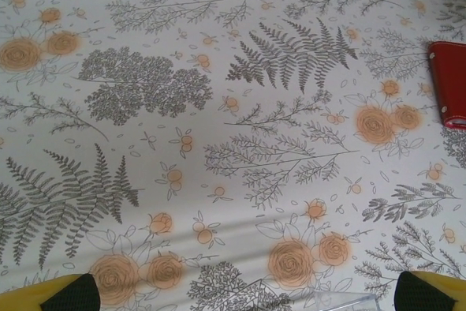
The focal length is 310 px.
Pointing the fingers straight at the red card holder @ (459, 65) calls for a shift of 24.6 cm to the right and 3.3 cm up.
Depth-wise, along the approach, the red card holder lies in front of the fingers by 29.6 cm.
